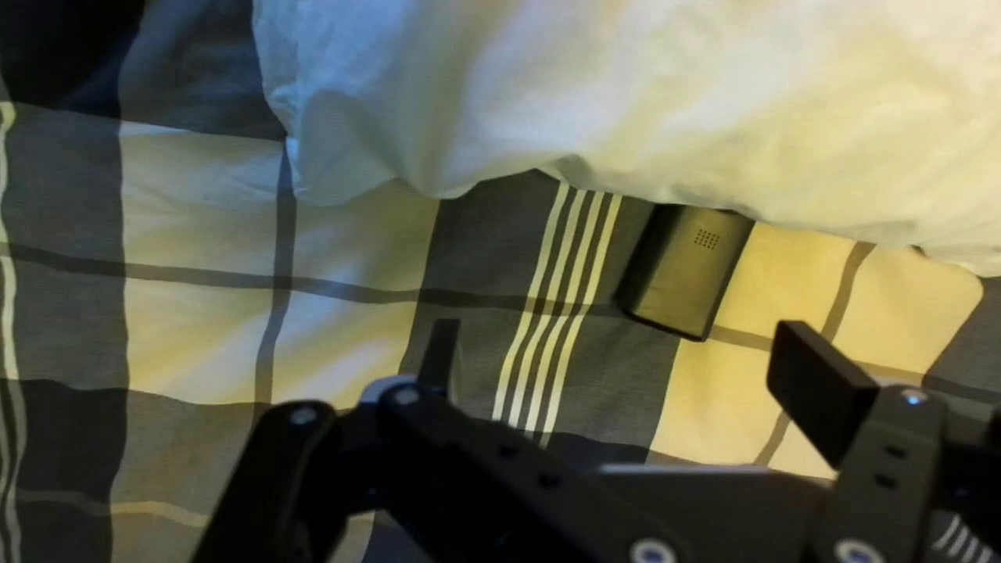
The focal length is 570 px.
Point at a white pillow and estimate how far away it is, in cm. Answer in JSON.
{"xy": [626, 102], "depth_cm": 21.4}
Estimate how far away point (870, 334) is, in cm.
33.8
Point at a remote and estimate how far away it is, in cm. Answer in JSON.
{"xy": [688, 274], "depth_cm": 30.4}
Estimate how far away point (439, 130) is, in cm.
23.1
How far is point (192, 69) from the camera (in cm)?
26.9
